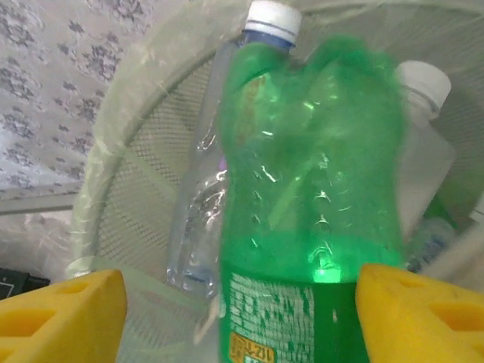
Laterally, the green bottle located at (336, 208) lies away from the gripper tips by 3.0 cm right.
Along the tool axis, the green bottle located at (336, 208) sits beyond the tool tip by 2.6 cm.
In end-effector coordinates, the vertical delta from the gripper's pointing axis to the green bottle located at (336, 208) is 0.6 cm up.
